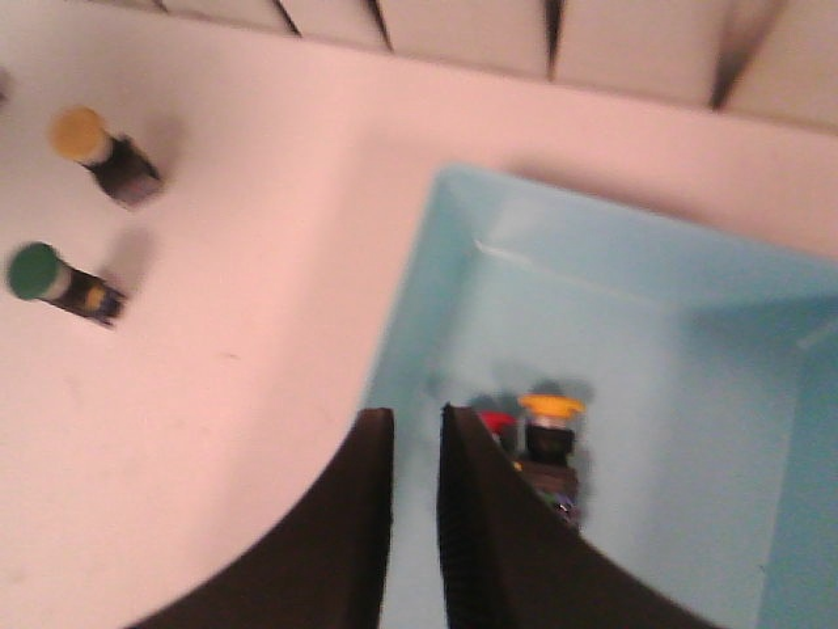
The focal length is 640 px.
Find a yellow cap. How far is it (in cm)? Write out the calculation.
Position in the image: (559, 406)
Edge pixels: (518, 402), (583, 410)
Size in the image = sqrt((583 - 518)^2 + (410 - 402)^2) = 65 px
True size: about 3.7 cm
Distance from the camera = focal length * true size / size in the image = 640 * 3.7 / 65 = 36.4 cm
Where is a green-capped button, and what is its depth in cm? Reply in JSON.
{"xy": [33, 269], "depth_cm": 41.6}
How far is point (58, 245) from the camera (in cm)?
50.8
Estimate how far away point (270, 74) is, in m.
0.525
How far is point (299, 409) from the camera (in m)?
0.451
